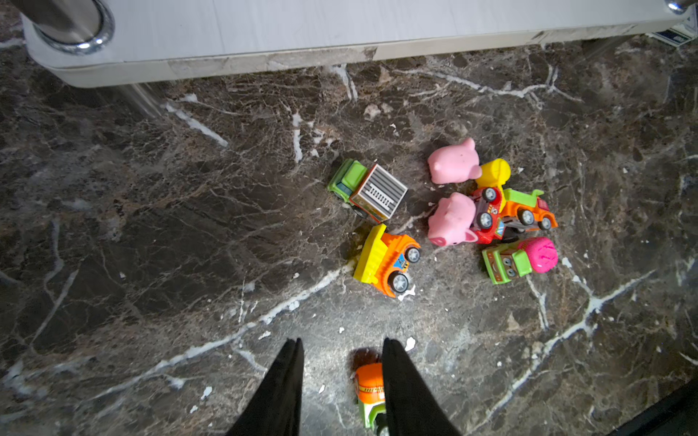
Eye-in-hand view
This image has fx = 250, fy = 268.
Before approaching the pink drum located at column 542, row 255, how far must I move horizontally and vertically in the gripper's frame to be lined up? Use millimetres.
164 millimetres right and 33 millimetres down
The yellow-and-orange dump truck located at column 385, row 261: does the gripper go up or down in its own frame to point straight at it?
Down
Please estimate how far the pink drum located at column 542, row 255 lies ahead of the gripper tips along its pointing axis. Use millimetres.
101 millimetres
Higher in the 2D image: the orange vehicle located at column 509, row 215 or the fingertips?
The orange vehicle located at column 509, row 215
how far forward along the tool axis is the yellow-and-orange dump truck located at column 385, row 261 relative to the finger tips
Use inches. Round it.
3 inches
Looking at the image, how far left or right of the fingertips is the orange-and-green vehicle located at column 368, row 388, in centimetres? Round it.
2 centimetres right
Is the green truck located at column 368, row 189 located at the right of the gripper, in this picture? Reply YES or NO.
YES
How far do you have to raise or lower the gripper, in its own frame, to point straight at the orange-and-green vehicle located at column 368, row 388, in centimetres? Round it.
9 centimetres down
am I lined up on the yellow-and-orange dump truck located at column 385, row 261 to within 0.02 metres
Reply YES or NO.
NO
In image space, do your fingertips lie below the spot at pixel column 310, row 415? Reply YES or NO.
NO
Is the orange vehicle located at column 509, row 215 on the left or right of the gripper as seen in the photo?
Right
